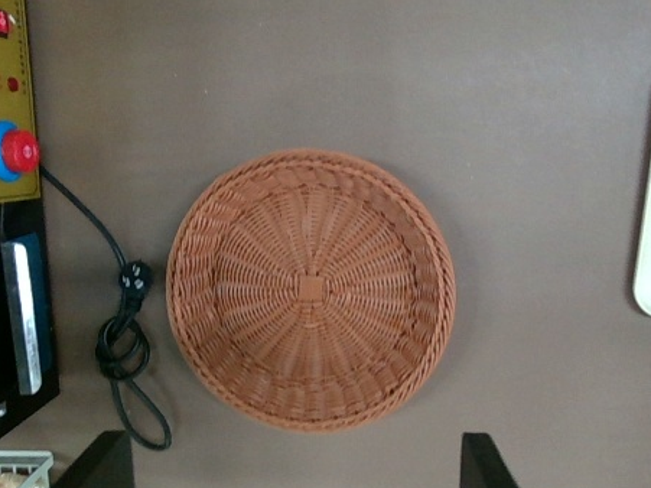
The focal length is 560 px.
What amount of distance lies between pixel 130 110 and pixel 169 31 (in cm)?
9.2

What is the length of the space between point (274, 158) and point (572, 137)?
0.996 feet

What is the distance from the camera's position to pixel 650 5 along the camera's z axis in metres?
0.541

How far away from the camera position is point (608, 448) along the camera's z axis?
24.23 inches

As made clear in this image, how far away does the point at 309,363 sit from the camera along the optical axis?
0.617 m

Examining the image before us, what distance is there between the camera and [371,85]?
0.578m

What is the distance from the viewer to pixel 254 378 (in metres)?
0.612

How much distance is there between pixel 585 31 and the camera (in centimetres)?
55.0

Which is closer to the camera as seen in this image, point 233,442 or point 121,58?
point 121,58

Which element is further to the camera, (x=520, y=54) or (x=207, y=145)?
(x=207, y=145)

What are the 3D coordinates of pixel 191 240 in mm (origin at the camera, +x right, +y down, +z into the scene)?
(-135, -3, 571)

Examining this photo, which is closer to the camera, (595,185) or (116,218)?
(595,185)

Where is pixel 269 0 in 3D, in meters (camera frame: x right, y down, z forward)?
(-0.057, -0.246, 0.575)

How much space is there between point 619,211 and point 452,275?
0.198 m

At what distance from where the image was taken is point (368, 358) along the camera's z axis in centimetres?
60.7

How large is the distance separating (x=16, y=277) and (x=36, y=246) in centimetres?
6.5

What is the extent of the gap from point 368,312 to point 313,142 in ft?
0.624

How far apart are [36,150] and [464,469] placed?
1.839ft

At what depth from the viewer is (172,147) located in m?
0.607

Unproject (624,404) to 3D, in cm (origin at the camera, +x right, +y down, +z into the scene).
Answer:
(33.3, 17.9, 60.6)

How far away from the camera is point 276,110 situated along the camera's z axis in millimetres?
591
